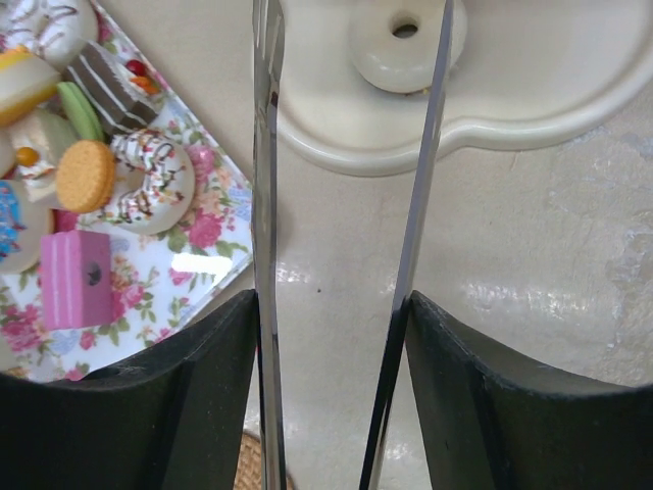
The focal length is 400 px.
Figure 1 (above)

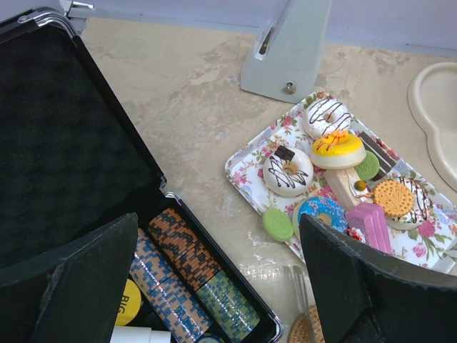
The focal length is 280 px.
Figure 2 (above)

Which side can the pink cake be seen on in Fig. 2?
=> right
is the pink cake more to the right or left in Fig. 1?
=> left
